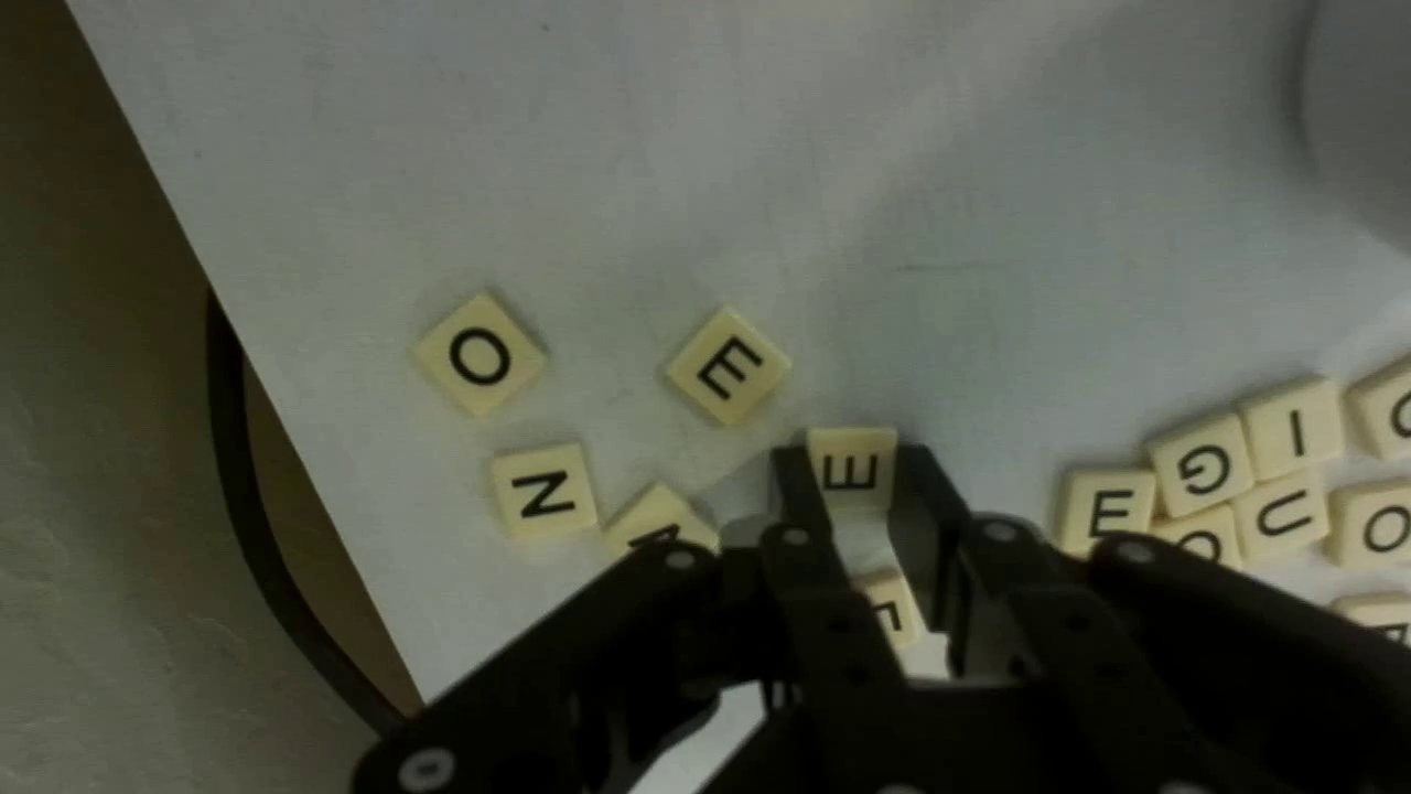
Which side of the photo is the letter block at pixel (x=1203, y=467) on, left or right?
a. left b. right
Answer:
b
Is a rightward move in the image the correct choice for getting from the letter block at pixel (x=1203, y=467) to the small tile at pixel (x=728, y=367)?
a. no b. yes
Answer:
a
